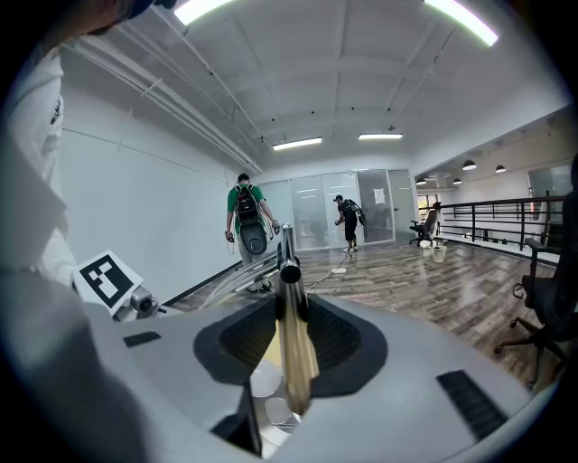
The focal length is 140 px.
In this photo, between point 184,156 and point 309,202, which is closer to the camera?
point 184,156

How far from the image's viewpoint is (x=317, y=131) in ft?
11.99

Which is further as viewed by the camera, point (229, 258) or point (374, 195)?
point (374, 195)

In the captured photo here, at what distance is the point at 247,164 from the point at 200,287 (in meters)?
3.29

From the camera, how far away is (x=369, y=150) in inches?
148.88

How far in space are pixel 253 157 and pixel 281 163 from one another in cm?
110.5

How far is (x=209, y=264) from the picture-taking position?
2494 mm

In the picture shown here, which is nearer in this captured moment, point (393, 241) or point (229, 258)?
point (229, 258)

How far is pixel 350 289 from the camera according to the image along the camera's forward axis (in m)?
1.66

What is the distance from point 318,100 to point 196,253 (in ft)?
14.12

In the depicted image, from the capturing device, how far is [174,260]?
1.73 m

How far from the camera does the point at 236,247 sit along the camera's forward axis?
352.6cm

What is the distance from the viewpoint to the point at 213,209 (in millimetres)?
2783

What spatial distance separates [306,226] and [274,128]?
3068mm

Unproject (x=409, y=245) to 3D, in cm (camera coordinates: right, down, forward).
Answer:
(327.0, 50.2, 300.2)

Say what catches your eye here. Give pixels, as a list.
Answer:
- thin lamp rod [292,344]

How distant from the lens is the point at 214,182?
2.86 meters

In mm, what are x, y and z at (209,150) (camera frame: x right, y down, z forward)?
(-1869, -1777, 2658)
